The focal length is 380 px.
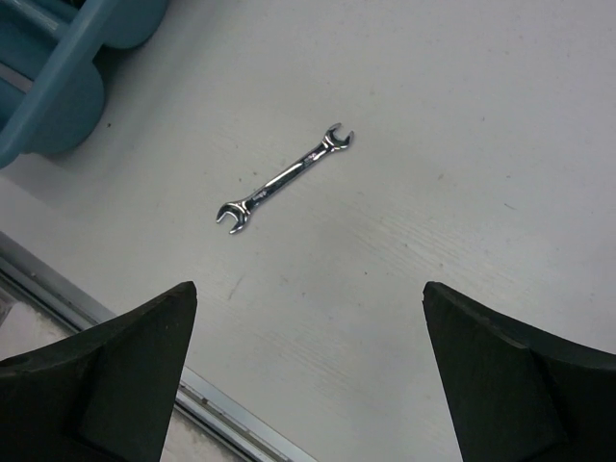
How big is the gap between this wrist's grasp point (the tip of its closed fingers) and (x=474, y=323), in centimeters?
6.6

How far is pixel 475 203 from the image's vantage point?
1.069 feet

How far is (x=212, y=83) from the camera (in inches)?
14.75

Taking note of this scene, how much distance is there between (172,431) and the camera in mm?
332

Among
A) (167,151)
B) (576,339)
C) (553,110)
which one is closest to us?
(576,339)

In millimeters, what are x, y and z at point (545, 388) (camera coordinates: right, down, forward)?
(45, 30, 72)

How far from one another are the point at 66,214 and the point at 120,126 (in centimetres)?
10.4

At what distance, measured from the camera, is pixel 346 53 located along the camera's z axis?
1.178ft

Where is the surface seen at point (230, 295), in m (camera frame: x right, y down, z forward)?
(-0.075, 0.057, 0.346)

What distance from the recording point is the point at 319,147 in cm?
34.9

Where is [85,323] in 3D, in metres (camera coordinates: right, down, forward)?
(-0.219, 0.087, 0.361)

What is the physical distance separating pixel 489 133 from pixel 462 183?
51 millimetres

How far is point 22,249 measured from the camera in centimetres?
38.2

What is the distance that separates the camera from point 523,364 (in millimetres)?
79

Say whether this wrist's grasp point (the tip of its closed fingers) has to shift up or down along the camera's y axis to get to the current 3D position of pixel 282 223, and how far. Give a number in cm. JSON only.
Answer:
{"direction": "up", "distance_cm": 3.2}

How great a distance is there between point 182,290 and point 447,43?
1.098 ft

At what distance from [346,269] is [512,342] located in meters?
0.25

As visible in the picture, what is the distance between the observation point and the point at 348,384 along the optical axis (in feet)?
1.06

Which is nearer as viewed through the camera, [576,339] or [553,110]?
[576,339]

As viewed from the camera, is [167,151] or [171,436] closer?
[171,436]

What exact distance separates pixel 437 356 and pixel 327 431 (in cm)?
22.7

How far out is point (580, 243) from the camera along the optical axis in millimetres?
310

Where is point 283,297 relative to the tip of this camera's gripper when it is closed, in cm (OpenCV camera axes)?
(-2.4, 3.4, 19.0)

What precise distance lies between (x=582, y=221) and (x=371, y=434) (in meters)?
0.25

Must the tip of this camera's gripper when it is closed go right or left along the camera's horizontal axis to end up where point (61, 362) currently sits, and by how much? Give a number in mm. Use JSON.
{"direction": "left", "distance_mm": 48}

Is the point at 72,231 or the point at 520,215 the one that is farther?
the point at 72,231

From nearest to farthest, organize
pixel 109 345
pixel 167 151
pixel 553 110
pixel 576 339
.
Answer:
1. pixel 109 345
2. pixel 576 339
3. pixel 553 110
4. pixel 167 151
